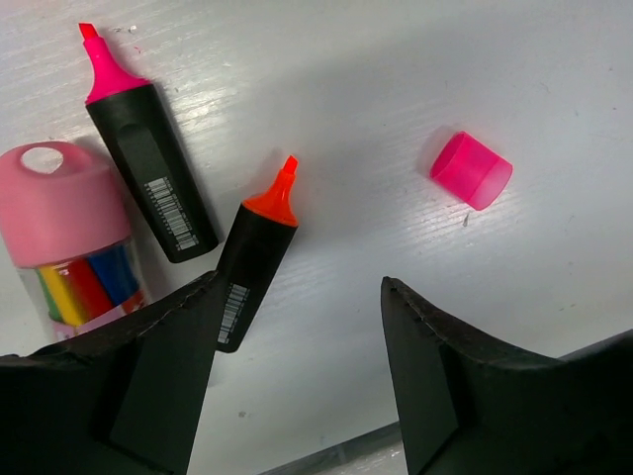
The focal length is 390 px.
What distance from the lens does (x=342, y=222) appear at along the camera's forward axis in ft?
0.628

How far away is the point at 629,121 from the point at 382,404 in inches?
7.99

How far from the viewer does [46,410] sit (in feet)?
0.181

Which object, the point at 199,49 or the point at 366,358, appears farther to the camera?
the point at 366,358

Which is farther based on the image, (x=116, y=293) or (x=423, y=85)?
(x=423, y=85)

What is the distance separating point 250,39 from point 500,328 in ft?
0.662

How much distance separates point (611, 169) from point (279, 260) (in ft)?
0.602

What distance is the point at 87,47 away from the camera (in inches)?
5.71

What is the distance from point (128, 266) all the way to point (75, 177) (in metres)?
0.041

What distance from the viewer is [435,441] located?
0.081 meters

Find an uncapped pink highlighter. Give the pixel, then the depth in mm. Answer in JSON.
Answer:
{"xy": [148, 168], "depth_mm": 159}

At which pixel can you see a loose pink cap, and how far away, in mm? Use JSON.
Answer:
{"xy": [472, 170], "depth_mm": 181}

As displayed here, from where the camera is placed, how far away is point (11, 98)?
6.11 inches

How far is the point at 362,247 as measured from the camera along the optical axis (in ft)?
0.647

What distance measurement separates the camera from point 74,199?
0.150m

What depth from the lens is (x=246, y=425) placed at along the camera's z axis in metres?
0.219

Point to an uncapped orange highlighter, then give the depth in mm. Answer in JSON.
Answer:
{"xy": [255, 259], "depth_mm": 175}

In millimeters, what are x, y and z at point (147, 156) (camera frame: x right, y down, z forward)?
(-69, -34, 157)

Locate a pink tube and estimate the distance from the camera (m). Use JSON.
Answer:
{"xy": [64, 223], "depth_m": 0.147}

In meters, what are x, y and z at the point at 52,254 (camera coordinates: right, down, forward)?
(-0.098, 0.005, 0.143)

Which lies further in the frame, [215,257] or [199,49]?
[215,257]
